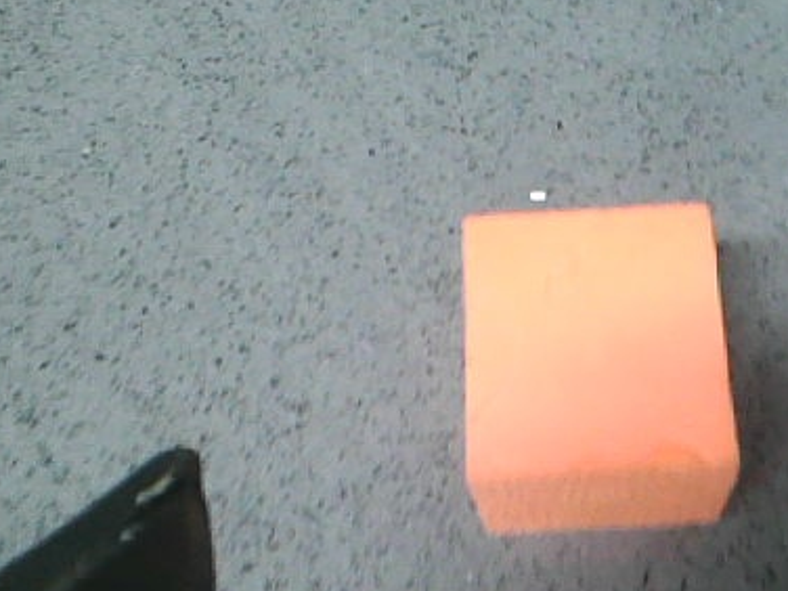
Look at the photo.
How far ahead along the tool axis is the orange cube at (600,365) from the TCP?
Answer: That'd be 106 mm.
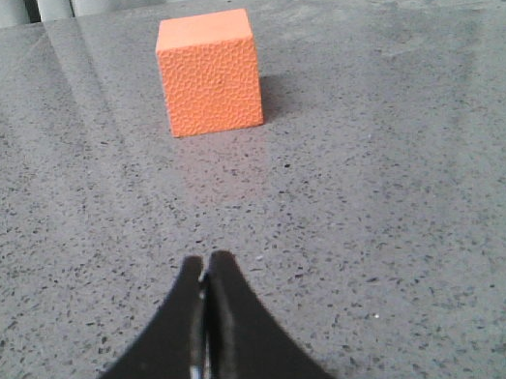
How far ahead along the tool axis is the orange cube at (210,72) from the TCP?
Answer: That'd be 192 mm.
